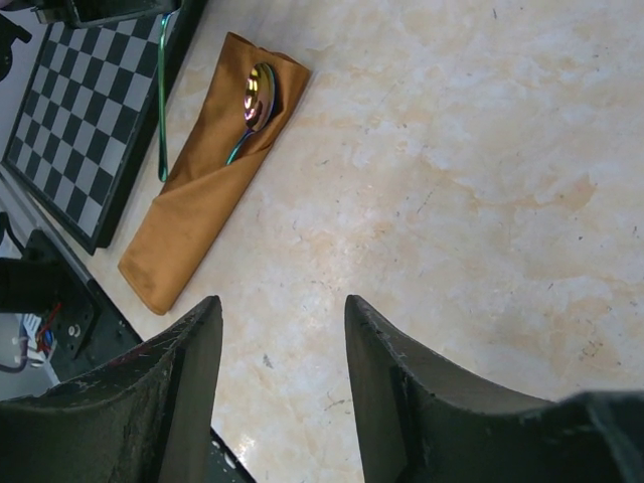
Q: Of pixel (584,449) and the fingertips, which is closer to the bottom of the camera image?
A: Pixel (584,449) is nearer the bottom of the camera image than the fingertips.
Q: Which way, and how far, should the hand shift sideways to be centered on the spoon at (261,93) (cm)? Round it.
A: The sideways correction needed to align the end effector with the spoon at (261,93) is 2 centimeters left.
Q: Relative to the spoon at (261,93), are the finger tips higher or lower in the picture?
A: The finger tips are lower in the picture.
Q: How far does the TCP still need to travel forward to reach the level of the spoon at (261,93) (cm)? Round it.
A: The along-axis distance from the fingertips to the spoon at (261,93) works out to 23 centimeters.
